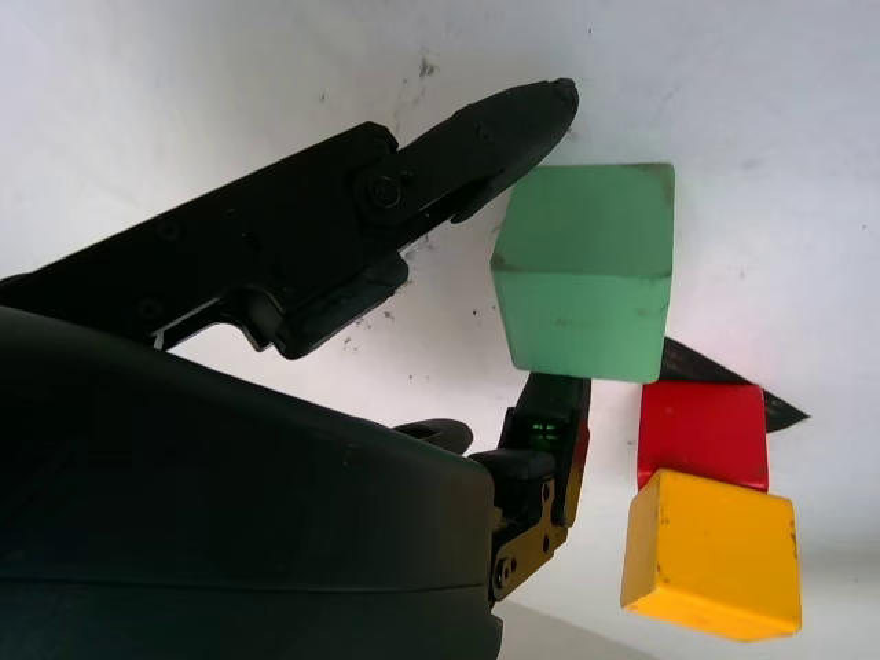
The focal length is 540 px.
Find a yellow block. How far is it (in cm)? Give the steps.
Position in the image: (710, 564)
Edges: (700, 630), (734, 485)
Span in pixels = sqrt((734 - 700)**2 + (630 - 485)**2) = 149 px
Real span ~ 5.6 cm
Depth = focal length * real span / span in pixels = 540 * 5.6 / 149 = 20.3 cm
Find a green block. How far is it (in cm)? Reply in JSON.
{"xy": [582, 260], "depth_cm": 14.3}
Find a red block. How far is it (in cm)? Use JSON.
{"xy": [701, 429], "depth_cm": 22.4}
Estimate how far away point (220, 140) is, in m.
0.21
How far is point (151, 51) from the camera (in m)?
0.18
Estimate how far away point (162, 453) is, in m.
0.05
